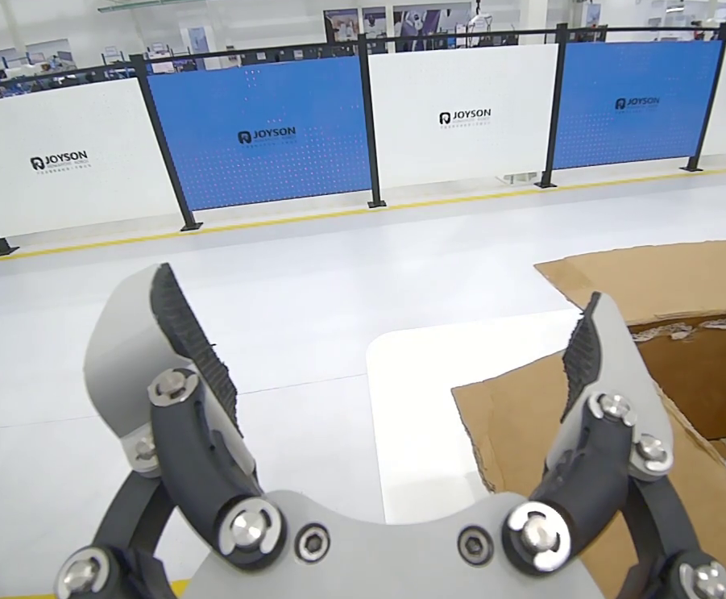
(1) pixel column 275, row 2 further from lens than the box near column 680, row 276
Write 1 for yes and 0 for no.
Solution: 1
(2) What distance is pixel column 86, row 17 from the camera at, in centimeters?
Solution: It's 752.0 centimeters away.
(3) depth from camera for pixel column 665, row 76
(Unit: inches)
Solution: 102.6 inches from the camera.
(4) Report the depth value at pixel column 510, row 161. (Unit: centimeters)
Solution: 283.9 centimeters or so.
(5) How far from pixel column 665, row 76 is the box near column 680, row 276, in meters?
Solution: My estimate is 3.484 meters.
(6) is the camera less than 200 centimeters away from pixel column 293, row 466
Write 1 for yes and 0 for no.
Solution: 1
